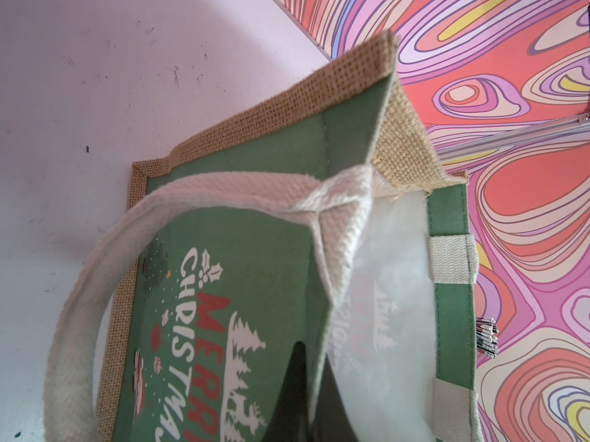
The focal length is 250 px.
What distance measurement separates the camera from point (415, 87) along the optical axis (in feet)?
1.97

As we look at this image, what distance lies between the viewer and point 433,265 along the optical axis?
0.23 metres

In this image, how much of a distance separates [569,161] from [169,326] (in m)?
0.94

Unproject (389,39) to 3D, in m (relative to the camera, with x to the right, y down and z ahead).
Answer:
(0.026, -0.046, 0.065)

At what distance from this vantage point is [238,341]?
0.11 meters

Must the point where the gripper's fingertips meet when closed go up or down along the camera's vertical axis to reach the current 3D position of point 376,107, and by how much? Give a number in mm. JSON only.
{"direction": "up", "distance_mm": 80}

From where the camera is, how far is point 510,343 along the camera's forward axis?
2.145 feet

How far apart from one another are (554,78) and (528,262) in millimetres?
427

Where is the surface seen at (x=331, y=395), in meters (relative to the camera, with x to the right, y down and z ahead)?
(0.010, 0.045, 0.068)

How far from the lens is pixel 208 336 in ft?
0.41

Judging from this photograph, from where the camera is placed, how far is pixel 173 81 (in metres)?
0.28

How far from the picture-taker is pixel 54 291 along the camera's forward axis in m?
0.20

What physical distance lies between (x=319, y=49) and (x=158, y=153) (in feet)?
1.34

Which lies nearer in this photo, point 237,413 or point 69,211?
point 237,413

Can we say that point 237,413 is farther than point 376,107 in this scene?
Yes

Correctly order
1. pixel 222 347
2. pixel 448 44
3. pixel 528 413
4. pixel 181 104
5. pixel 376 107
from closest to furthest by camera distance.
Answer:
pixel 376 107
pixel 222 347
pixel 181 104
pixel 448 44
pixel 528 413

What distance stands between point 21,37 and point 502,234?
3.209 feet

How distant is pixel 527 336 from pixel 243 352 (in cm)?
85.4

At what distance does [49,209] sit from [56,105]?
8.0cm

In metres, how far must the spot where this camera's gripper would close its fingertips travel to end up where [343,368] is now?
0.14

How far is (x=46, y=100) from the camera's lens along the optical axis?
0.666 ft

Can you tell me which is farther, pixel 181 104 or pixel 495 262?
pixel 495 262

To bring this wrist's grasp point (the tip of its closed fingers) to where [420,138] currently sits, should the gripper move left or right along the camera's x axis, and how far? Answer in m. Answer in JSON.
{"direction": "right", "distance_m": 0.058}

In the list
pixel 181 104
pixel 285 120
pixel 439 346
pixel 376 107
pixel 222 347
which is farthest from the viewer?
pixel 181 104

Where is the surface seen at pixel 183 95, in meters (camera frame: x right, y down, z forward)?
(-0.126, -0.133, 0.283)

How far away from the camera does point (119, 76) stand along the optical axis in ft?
0.79

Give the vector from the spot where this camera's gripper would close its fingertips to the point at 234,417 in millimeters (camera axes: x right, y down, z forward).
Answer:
(-30, 29, 12)
